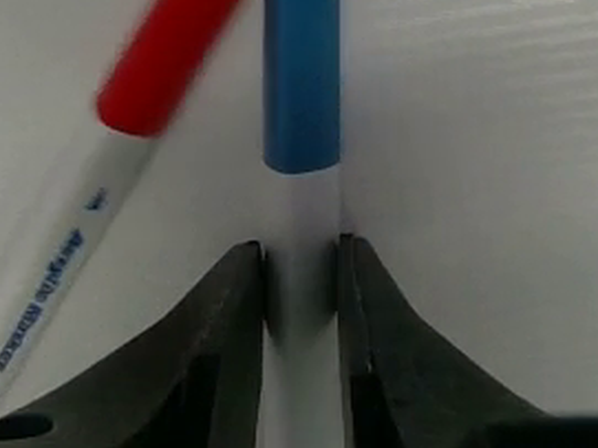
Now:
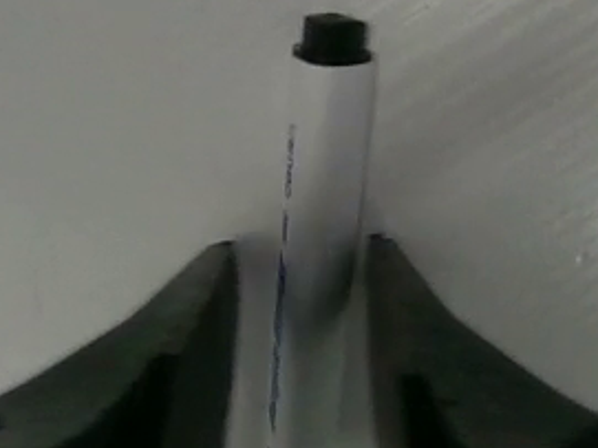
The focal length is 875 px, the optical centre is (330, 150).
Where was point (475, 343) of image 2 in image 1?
on the gripper
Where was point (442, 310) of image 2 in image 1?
on the gripper
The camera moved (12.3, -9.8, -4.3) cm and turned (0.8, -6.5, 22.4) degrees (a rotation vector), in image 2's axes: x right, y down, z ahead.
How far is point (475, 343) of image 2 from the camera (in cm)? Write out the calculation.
In image 1: it moves with the camera, so can't triangulate
Depth by eye ≈ 9.8 cm
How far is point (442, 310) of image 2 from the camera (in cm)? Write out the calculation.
In image 1: it moves with the camera, so can't triangulate
Depth by eye ≈ 11.0 cm
